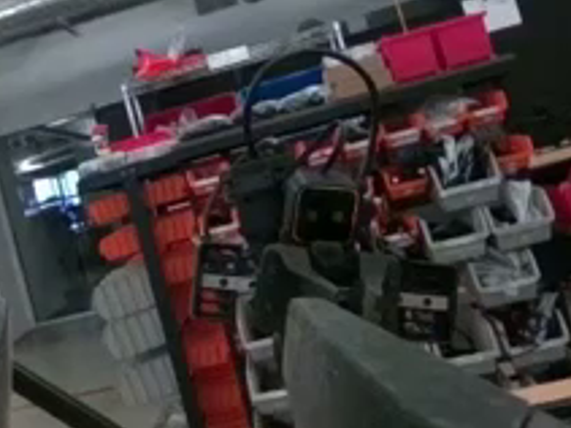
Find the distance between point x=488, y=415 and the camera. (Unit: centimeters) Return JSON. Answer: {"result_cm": 8.0}
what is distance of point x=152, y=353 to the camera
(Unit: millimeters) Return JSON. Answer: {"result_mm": 2845}
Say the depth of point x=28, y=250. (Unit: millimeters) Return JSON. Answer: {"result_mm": 4725}
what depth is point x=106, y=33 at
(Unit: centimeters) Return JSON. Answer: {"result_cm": 487.8}
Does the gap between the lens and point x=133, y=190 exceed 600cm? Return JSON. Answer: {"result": false}
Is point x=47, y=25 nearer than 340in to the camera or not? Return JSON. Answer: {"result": true}
